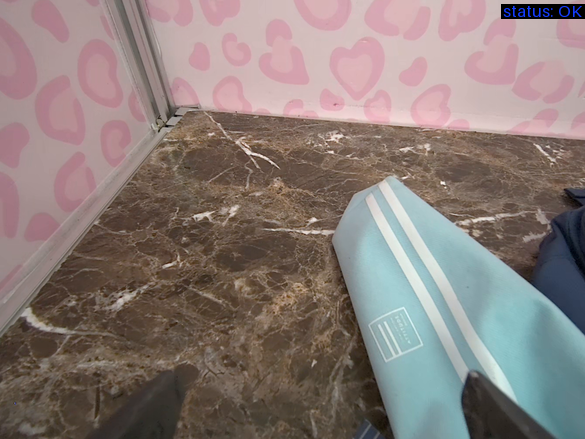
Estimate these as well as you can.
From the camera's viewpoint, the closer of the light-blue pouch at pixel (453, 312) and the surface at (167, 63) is the light-blue pouch at pixel (453, 312).
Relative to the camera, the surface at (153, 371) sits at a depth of 195 millimetres.
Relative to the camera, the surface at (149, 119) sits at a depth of 454 millimetres.
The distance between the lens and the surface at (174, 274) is 245 millimetres.
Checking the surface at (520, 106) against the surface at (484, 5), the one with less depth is the surface at (484, 5).
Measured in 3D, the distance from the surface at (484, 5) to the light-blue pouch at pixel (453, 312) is 362 millimetres.
